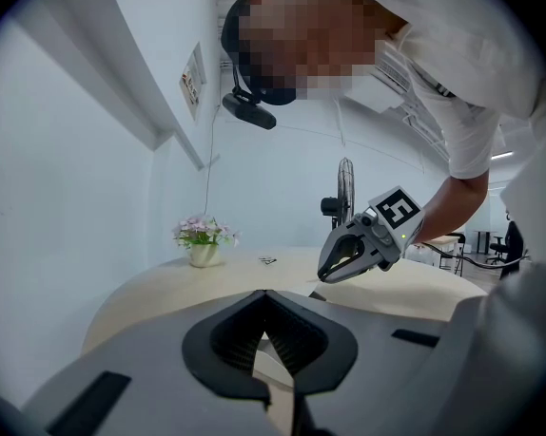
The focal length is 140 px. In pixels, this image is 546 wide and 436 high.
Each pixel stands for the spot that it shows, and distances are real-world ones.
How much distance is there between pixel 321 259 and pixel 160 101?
0.919 metres

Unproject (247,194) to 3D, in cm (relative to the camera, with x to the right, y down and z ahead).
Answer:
(-27.6, -26.2, 154.1)

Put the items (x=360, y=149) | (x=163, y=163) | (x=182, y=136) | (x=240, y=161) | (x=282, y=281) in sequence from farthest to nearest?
(x=360, y=149), (x=240, y=161), (x=182, y=136), (x=163, y=163), (x=282, y=281)

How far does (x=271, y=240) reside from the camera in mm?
1595

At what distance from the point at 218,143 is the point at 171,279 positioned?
1592 mm

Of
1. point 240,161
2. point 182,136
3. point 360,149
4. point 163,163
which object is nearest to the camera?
point 163,163

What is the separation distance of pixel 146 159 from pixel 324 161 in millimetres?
1867

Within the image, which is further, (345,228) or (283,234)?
(283,234)

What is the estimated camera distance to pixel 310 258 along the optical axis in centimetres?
60.9

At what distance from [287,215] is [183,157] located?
1189 millimetres

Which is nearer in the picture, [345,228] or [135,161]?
[345,228]

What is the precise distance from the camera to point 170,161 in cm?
71.7

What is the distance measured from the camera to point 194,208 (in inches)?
48.07

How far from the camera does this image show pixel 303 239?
1.683 metres

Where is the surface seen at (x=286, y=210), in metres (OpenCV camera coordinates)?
(0.159, -0.087, 1.639)

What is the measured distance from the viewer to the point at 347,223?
0.821 ft

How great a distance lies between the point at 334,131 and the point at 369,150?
710 millimetres

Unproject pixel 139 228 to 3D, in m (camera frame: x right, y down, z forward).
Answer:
(-0.705, 0.057, 0.583)

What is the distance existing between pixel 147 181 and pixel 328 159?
1.950 metres

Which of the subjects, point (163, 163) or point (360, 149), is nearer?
point (163, 163)

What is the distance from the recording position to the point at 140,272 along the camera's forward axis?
0.555 metres

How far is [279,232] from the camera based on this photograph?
5.297ft

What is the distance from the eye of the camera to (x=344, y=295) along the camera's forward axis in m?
0.264
